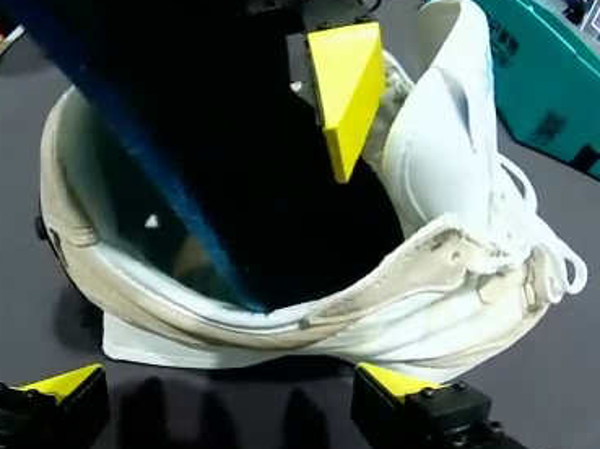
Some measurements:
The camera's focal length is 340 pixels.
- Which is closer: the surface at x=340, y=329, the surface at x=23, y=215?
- the surface at x=340, y=329
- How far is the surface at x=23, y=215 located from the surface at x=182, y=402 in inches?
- 6 inches
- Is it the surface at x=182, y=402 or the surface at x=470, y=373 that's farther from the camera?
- the surface at x=470, y=373
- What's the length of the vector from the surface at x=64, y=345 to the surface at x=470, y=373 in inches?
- 9 inches
